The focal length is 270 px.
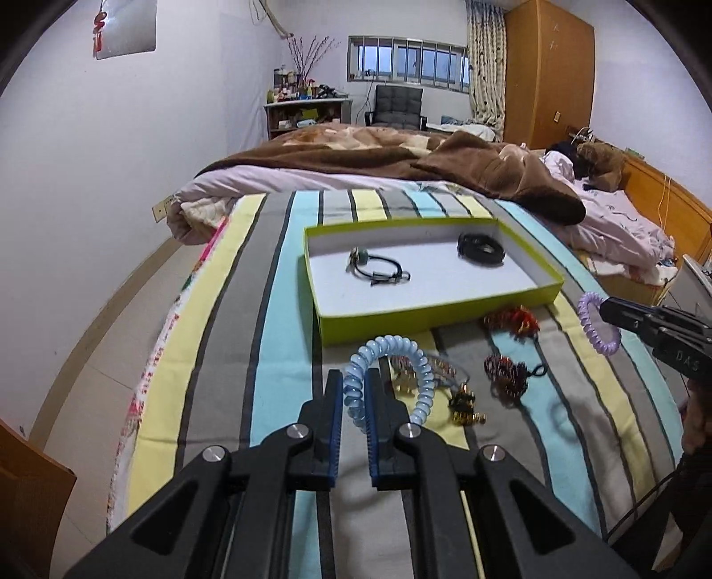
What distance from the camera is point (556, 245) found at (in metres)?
0.36

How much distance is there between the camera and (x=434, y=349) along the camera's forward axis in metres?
0.22

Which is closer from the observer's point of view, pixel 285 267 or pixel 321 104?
pixel 285 267

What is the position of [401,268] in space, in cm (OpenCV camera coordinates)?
(5.3, -4.1, 28.7)

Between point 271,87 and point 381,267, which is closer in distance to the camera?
point 381,267

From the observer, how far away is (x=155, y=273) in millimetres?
1155

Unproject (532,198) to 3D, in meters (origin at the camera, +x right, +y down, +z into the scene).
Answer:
(0.458, -0.274, 0.544)

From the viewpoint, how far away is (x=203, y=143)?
1289 millimetres

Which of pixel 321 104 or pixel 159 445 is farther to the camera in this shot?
pixel 321 104

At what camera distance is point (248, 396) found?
0.18 metres

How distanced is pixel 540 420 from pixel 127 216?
4.817 feet

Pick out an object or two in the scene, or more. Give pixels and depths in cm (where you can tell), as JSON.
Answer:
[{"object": "shallow green box", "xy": [426, 314], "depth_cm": 21.6}, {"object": "gold charm", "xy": [465, 403], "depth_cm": 17.1}, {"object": "blue coil", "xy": [392, 369], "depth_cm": 20.5}, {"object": "black band", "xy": [481, 247]}, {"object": "black cord bracelet", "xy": [378, 269]}]

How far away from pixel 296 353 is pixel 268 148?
0.79 m

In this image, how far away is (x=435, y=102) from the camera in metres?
1.98

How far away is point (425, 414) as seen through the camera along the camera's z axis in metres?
0.13

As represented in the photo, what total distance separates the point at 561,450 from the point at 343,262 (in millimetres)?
283

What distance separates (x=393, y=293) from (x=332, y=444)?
204 mm

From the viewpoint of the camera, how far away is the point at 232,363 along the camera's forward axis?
20.3 cm
